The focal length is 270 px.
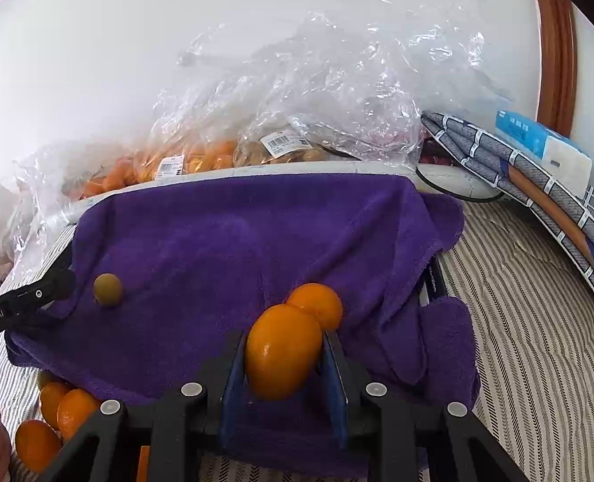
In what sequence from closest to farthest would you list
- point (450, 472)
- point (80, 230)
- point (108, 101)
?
point (450, 472) < point (80, 230) < point (108, 101)

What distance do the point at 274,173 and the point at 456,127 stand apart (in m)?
0.195

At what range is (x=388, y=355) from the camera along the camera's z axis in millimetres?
127

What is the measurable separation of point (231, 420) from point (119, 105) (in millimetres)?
494

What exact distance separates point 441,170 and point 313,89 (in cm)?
17.5

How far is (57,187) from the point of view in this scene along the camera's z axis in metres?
0.274

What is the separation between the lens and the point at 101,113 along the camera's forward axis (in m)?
0.357

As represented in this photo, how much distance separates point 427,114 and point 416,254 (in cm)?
19.2

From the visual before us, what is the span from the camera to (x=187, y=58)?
1.033 ft

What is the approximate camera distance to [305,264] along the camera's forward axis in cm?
18.6

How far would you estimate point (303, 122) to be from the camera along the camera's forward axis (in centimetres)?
27.8

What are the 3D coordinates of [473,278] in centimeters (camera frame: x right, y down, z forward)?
(13.1, 2.4, 17.1)

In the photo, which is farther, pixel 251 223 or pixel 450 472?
pixel 251 223

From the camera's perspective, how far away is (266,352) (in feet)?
0.314

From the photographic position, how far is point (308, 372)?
0.328 ft

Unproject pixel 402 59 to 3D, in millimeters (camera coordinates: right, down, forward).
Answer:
(99, -171, 200)

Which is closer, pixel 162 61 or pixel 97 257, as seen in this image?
pixel 97 257

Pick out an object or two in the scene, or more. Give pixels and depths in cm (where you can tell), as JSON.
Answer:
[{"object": "blue-white pack", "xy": [545, 144]}, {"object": "striped bedding", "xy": [522, 366]}, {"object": "small yellow-green fruit", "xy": [108, 289], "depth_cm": 17.3}, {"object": "purple towel", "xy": [256, 242], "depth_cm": 21.1}]
